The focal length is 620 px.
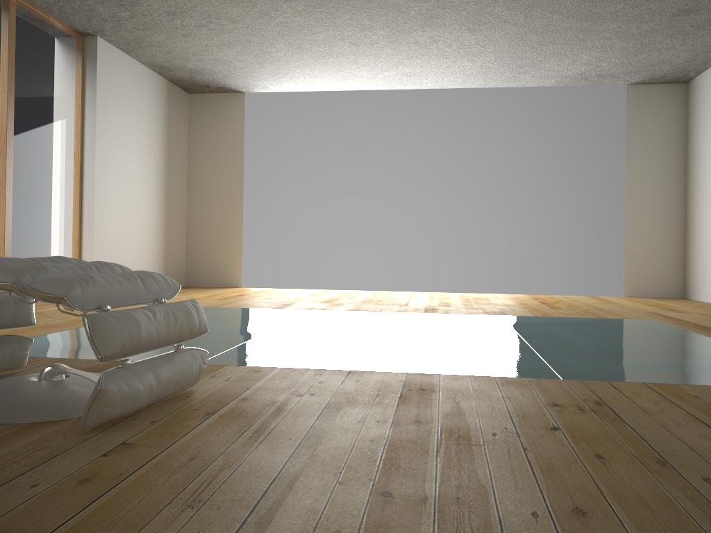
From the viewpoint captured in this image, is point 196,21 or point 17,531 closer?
point 17,531

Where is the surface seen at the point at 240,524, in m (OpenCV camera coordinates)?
(-0.20, 0.47, 1.05)

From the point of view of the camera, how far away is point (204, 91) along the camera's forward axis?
25.2 ft

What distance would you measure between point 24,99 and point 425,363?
13.6 ft

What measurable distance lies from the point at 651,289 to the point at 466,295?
2.13 m

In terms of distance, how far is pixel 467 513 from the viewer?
1108 millimetres

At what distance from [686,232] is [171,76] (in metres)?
6.13

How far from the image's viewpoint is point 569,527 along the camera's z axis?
1058 millimetres

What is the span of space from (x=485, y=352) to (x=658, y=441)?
4.53 feet

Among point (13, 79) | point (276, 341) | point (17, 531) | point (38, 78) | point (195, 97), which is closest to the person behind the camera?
point (17, 531)

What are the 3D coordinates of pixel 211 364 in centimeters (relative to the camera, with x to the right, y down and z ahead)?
(-59, 47, 252)

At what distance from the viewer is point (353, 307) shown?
5.17 m

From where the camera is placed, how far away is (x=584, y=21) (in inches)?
205

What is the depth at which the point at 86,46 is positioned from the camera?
575cm

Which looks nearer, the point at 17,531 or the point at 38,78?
the point at 17,531

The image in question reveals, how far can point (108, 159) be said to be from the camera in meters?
5.96

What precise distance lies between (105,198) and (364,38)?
2.89 meters

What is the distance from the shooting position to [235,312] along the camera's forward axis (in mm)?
4607

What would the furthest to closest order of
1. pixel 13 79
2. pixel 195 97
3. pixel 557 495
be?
pixel 195 97 > pixel 13 79 > pixel 557 495

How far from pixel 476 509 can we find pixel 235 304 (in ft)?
14.4

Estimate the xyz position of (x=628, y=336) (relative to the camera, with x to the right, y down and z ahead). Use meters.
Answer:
(1.59, 0.52, 3.60)

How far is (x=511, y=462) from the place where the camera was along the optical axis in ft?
4.53

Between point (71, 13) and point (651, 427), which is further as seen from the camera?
point (71, 13)
